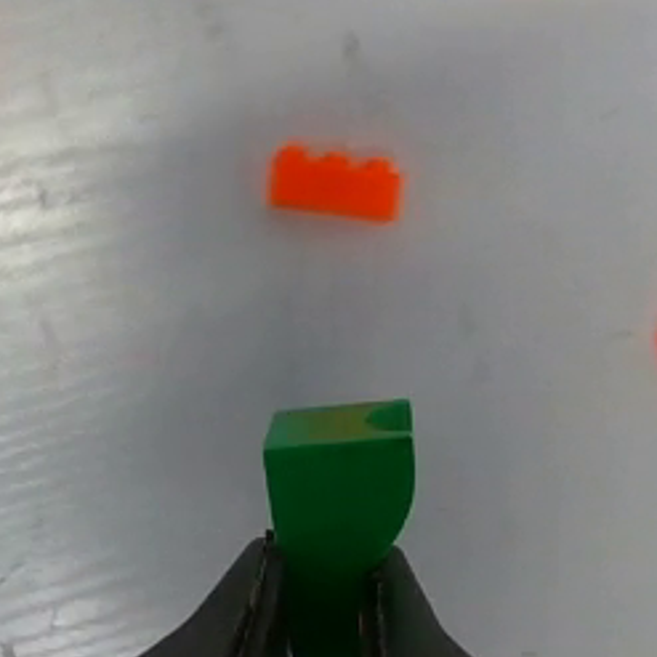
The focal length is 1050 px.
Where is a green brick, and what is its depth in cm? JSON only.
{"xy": [339, 482], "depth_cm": 13.2}
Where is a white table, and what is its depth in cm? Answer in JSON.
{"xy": [54, 381], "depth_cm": 19.6}
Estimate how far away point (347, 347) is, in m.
0.205
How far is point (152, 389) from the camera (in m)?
0.200
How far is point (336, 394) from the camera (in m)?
0.207
